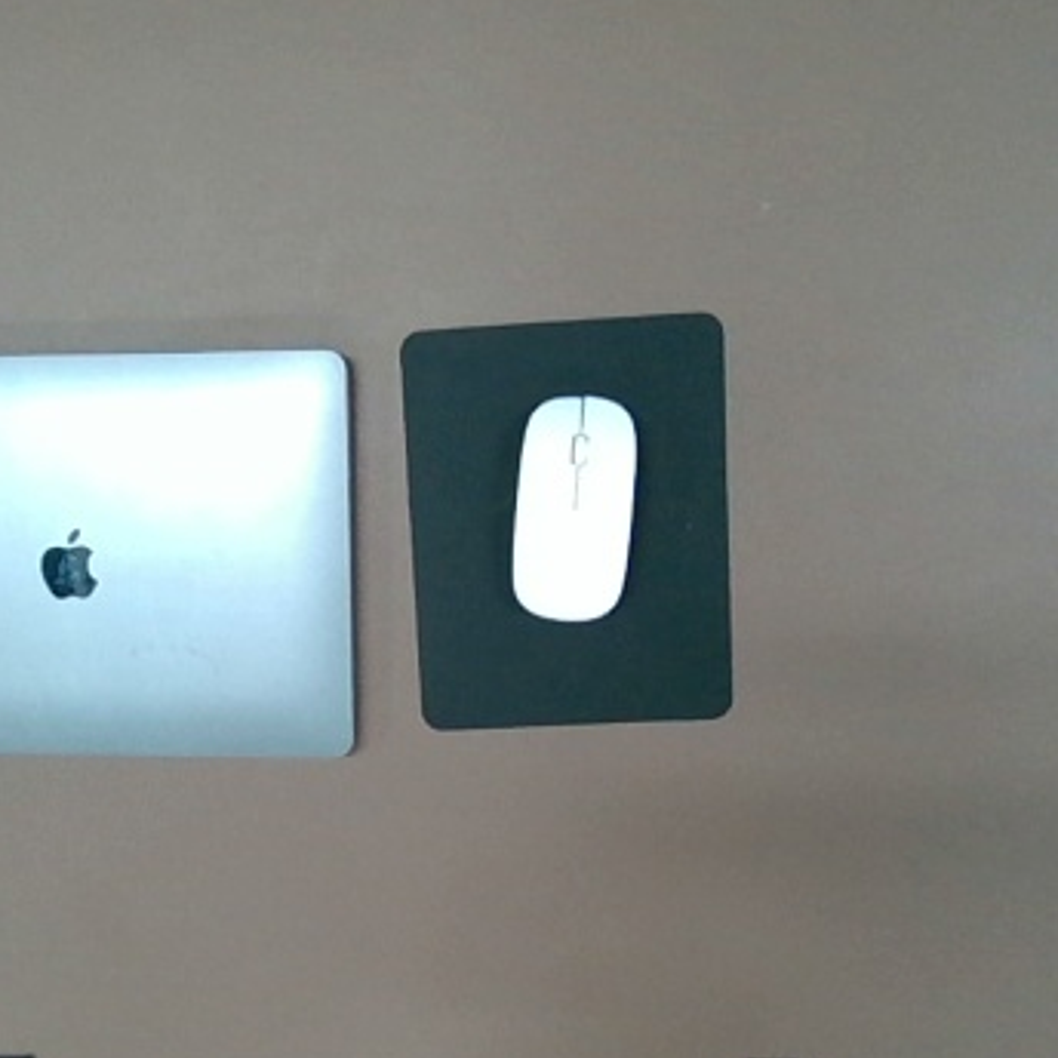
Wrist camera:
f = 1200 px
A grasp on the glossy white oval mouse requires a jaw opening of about 5.7 centimeters.
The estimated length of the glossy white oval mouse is 11.3 centimeters.
